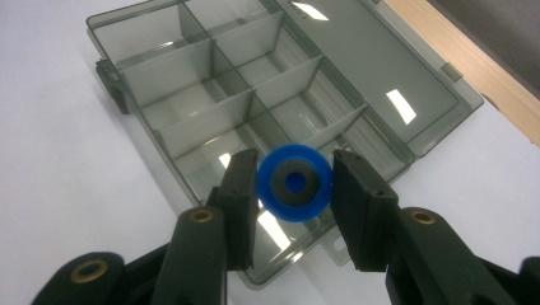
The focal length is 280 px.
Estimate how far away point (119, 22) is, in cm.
18.5
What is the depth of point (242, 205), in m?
0.064
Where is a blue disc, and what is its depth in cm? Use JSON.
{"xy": [294, 168], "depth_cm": 8.9}
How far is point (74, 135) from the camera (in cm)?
18.4
